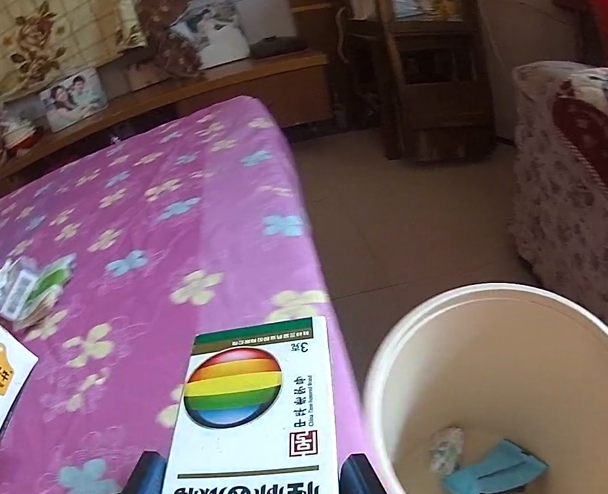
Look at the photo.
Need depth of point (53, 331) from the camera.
287 millimetres

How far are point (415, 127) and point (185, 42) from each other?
881 millimetres

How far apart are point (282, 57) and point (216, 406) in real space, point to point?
1504 millimetres

